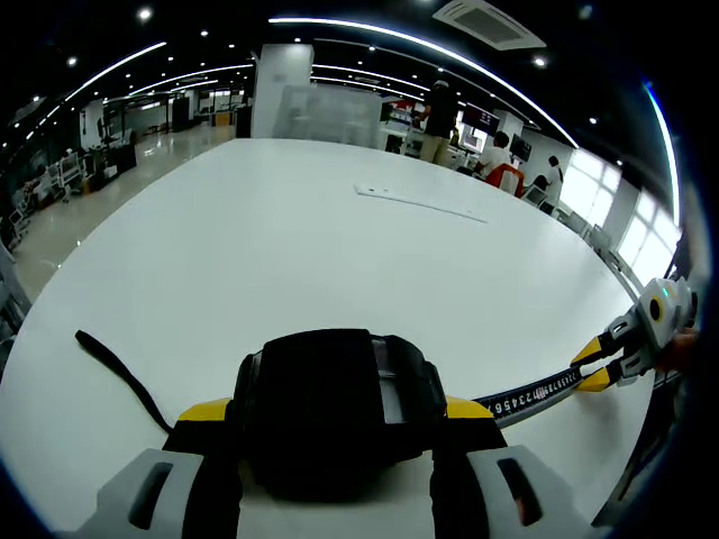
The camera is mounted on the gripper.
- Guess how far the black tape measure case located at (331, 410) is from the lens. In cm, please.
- Around 5.7 cm
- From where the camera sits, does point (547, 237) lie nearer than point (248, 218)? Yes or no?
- No
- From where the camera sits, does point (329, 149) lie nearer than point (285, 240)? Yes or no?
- No
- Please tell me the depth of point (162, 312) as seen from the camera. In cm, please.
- Around 15.5 cm
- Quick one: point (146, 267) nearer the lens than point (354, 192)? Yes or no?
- Yes
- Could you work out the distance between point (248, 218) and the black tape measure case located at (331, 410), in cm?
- Around 27.3 cm
